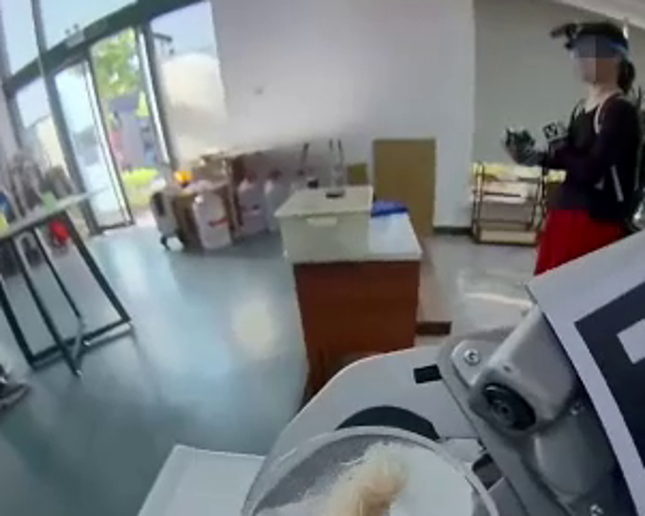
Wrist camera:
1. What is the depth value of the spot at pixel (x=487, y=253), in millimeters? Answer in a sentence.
The spot at pixel (x=487, y=253) lies at roughly 2929 mm from the camera.
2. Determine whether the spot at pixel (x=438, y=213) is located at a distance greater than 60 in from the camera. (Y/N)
Y
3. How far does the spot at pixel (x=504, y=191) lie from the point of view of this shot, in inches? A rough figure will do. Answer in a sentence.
The spot at pixel (x=504, y=191) lies at roughly 125 in from the camera.
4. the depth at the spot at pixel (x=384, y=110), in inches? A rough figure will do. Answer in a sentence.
The spot at pixel (x=384, y=110) is at a depth of 125 in.
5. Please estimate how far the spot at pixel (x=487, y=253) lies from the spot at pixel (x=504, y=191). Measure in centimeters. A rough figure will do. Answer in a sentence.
A straight line from the spot at pixel (x=487, y=253) to the spot at pixel (x=504, y=191) would be 77 cm long.
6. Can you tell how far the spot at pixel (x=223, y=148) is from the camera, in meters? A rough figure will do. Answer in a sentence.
The depth of the spot at pixel (x=223, y=148) is 3.64 m.
